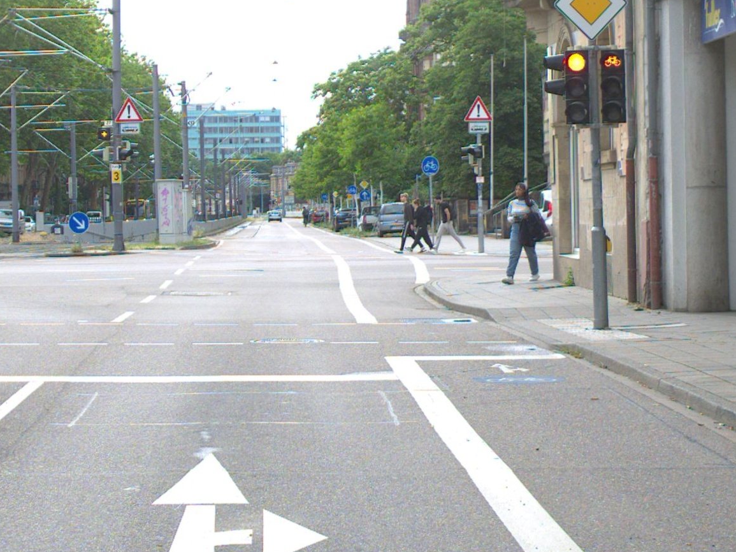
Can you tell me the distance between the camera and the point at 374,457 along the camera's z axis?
12803 millimetres

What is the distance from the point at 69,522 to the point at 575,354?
1037 centimetres

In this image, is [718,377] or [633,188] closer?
[718,377]

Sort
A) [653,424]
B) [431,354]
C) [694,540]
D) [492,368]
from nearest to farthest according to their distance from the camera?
[694,540] → [653,424] → [492,368] → [431,354]

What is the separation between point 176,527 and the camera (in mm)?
10188

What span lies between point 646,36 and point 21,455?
1596 centimetres

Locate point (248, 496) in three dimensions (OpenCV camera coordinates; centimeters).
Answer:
(-61, 112, 1116)

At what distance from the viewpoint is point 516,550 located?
9.55 m

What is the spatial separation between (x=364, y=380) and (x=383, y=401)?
1.74 meters

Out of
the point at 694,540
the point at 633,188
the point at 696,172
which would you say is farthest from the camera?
the point at 633,188

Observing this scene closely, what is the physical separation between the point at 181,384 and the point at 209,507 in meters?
6.66

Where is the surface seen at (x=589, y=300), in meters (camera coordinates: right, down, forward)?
(2.89, 0.32, 28.63)

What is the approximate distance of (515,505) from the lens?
10.9 m

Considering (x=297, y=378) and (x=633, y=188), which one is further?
(x=633, y=188)

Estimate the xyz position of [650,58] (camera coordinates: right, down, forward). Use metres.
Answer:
(3.54, -2.69, 27.39)

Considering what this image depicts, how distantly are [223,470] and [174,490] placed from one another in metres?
0.80

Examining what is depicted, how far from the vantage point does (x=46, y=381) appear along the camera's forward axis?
57.3 feet

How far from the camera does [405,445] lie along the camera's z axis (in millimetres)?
13436

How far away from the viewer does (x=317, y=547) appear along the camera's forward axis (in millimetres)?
9627

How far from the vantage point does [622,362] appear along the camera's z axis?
1901 centimetres

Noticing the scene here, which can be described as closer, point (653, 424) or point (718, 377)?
point (653, 424)

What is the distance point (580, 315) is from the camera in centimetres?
2653

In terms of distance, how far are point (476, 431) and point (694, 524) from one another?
398 cm
